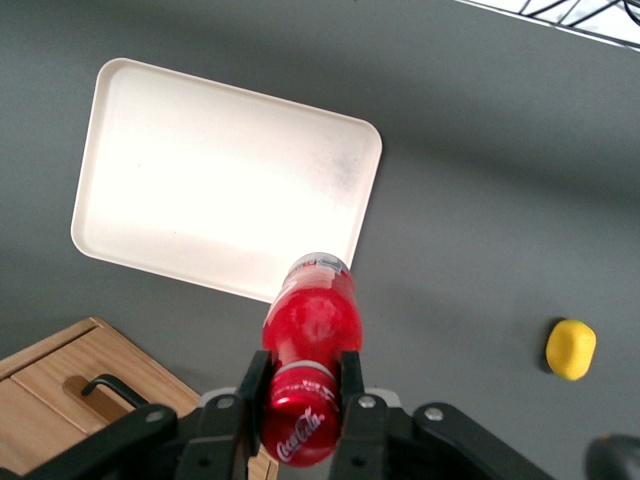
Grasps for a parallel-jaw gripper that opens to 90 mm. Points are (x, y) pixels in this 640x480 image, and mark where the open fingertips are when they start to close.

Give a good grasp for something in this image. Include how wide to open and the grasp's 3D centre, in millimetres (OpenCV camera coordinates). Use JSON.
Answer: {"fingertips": [[552, 375], [583, 318]], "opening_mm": 90, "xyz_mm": [337, 148, 530]}

